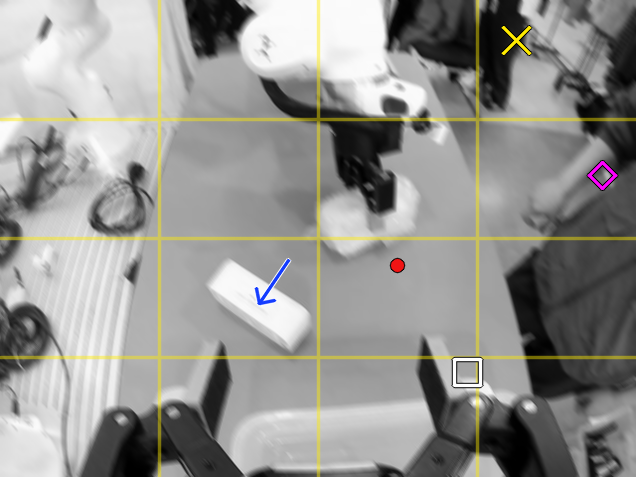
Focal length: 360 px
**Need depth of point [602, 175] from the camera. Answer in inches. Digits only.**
81.5

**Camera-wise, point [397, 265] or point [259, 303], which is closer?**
point [259, 303]

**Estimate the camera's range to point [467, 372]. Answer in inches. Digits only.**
18.2

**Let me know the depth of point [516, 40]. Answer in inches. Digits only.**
73.2

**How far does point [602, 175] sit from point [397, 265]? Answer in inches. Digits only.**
101.1

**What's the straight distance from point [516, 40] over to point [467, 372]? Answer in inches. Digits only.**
92.3

